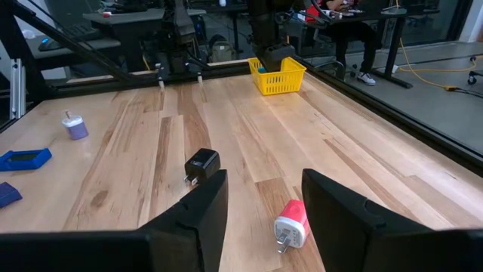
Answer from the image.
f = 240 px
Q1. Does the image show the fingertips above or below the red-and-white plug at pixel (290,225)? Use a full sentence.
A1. The fingertips appear above the red-and-white plug at pixel (290,225) in the image.

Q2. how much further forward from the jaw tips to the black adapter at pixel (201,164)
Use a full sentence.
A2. The approach depth from the fingertips to the black adapter at pixel (201,164) is about 18.4 centimeters.

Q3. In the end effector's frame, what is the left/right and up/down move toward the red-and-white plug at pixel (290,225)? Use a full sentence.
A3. The planar move that aligns the end effector with the red-and-white plug at pixel (290,225) is 3.1 centimeters to the right and 9.7 centimeters down.

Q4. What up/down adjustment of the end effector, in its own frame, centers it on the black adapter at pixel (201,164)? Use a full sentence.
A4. The up/down offset of the black adapter at pixel (201,164) from the tool axis, in the end effector's frame, is 8.7 centimeters down.

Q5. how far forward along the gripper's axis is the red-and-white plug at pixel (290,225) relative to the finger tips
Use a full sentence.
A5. Moving straight along its axis, the tool tip reaches the level of the red-and-white plug at pixel (290,225) after 8.3 centimeters.

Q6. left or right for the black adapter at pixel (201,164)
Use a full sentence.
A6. To center on the black adapter at pixel (201,164), the arm must translate left.

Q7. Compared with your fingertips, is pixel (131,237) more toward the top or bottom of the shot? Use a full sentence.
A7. Pixel (131,237) is nearer the bottom of the shot than the fingertips.

